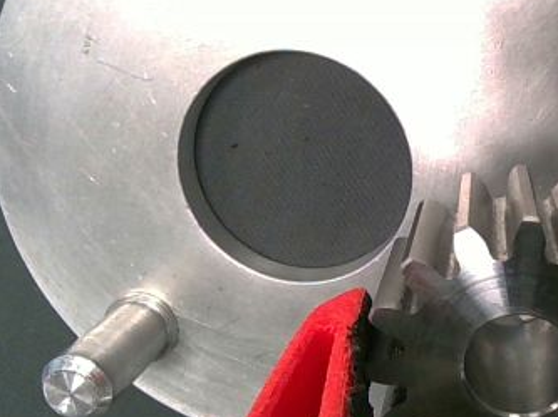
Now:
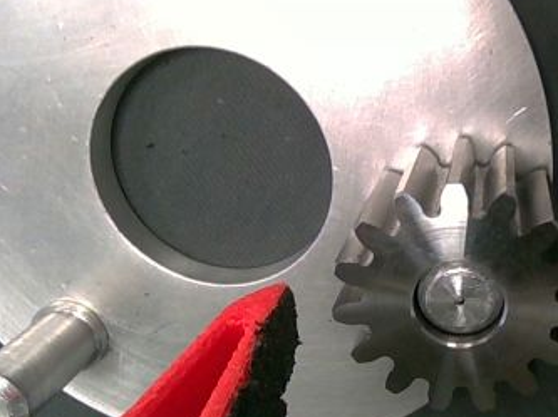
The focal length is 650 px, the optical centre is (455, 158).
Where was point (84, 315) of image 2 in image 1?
[158, 306]
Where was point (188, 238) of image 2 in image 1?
[262, 237]
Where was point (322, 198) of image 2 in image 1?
[399, 202]
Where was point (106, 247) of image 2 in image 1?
[185, 241]
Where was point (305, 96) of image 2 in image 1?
[392, 102]
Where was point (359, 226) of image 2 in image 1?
moved
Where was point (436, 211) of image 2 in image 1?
moved
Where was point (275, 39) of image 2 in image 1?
[369, 47]
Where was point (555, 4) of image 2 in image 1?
out of view
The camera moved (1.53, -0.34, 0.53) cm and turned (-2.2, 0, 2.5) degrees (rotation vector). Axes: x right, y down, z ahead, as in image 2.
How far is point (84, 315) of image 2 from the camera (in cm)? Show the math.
Same point in image 1: (158, 306)
Lens distortion: too large to triangulate
Depth by eye ≈ 13.6 cm
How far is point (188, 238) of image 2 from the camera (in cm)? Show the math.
Same point in image 1: (262, 237)
Lens distortion: small
Corrected for the turn = (262, 237) rotated by (2.2, 0, -2.5) degrees = (266, 220)
Parallax in x = 266 - 188 = 78 px
Pixels from centre = 266 - 455 = -189 px
Depth = (focal length · move right - pixels from centre · move ahead) / parallax = (650 · 1.53 - (-189) · 0.53) / 78 = (994.5 - (-100.17)) / 78 = 1094.67 / 78 = 14.0 cm
